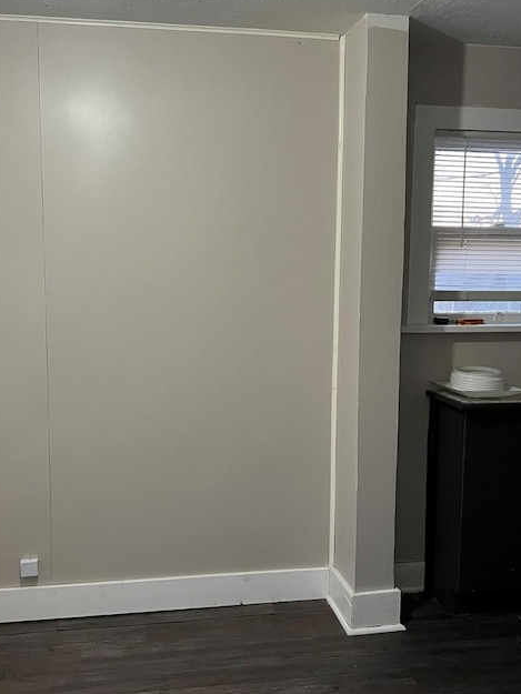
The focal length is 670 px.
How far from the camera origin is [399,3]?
97.2 inches

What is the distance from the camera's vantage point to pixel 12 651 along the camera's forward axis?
2554mm

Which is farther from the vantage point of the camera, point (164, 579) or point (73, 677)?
point (164, 579)

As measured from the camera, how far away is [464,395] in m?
2.93

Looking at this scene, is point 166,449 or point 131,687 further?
point 166,449

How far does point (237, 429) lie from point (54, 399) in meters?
0.77

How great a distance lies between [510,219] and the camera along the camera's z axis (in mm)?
3161

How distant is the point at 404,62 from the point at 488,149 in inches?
27.6

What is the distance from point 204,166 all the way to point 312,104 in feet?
1.71

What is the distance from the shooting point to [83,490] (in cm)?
279

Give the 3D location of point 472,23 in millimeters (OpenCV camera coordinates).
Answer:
(845, -1290, 2719)

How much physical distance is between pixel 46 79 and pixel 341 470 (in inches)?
78.9

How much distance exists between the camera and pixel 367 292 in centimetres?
270

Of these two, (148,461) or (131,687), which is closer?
(131,687)

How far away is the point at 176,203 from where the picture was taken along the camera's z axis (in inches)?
108

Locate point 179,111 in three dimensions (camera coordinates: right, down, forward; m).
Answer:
(-0.33, -0.95, 2.71)

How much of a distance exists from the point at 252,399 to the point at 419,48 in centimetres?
168

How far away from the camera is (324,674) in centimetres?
248

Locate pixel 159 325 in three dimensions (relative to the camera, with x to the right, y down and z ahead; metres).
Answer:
(-0.42, -0.09, 2.79)

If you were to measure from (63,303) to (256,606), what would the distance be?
1.54 metres

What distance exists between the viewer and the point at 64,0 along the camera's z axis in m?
2.39
